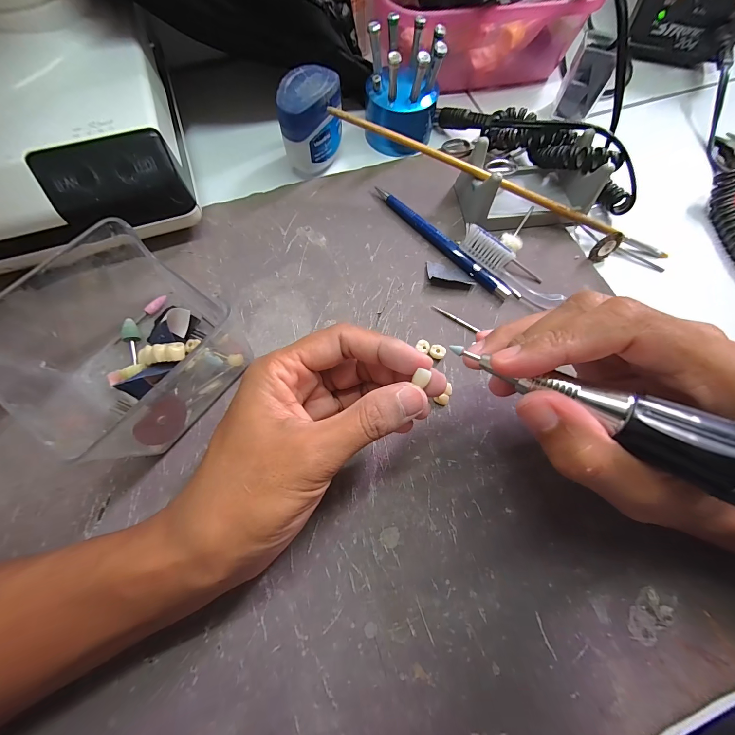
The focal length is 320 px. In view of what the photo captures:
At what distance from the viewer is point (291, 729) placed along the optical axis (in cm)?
15.0

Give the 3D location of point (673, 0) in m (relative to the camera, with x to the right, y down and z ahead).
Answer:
(0.278, -0.333, 0.287)

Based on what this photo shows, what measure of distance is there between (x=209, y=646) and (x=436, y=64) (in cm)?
39.1

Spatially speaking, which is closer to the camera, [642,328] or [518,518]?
[642,328]

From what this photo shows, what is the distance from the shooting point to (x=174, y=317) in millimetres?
200

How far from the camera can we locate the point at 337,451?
0.422 ft

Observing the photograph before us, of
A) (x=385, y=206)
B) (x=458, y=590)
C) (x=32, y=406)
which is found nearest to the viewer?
(x=32, y=406)

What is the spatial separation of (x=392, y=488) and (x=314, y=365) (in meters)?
0.090

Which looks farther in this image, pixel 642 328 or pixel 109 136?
pixel 109 136

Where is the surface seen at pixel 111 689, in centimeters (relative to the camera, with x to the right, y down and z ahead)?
(-12.3, 15.5, 15.2)

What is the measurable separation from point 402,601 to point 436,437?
8.9cm

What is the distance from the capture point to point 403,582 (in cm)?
17.1

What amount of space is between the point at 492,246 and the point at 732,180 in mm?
209

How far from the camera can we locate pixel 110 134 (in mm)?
187

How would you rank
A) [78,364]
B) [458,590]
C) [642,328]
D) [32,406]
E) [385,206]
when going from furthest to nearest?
[385,206] → [78,364] → [458,590] → [32,406] → [642,328]

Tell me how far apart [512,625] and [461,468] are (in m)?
0.081

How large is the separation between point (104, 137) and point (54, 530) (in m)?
0.227

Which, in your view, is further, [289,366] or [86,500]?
[86,500]

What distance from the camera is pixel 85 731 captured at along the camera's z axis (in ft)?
0.485

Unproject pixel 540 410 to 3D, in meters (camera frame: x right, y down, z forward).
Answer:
(0.063, 0.016, 0.114)

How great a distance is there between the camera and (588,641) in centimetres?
16.5

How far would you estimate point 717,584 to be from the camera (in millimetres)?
173

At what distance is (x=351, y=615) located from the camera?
16.6 centimetres
